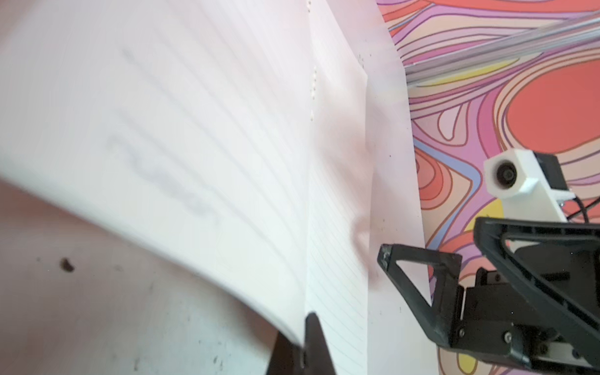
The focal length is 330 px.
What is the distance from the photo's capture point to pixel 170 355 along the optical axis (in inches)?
4.83

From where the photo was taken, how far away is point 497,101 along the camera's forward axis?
668 mm

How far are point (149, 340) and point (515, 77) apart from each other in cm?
78.3

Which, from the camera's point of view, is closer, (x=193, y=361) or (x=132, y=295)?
(x=132, y=295)

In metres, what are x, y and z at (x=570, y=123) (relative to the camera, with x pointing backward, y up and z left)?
(-0.599, 0.112, -0.496)

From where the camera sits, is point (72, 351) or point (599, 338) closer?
point (72, 351)

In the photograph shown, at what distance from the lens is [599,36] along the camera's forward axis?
605mm

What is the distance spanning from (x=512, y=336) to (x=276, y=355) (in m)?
0.212

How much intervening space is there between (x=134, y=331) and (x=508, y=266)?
0.546ft

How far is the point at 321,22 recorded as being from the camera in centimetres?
27.9

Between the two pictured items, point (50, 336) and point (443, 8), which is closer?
point (50, 336)

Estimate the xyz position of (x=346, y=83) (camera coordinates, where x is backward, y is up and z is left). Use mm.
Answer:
(-323, 99, -47)

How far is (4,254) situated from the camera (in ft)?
0.269

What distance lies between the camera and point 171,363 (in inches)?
4.84

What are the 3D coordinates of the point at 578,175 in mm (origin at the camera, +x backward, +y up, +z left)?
(-578, 22, -483)

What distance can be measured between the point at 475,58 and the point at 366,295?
0.624 m

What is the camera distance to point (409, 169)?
580 mm

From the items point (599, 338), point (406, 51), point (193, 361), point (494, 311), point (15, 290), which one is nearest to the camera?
point (15, 290)

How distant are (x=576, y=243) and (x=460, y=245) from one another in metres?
0.497

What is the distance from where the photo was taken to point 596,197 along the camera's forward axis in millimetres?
558

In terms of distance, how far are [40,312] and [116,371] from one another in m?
0.030

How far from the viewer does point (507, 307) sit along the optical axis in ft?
0.817

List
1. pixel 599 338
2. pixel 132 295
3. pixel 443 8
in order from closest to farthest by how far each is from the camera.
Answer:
pixel 132 295 < pixel 599 338 < pixel 443 8
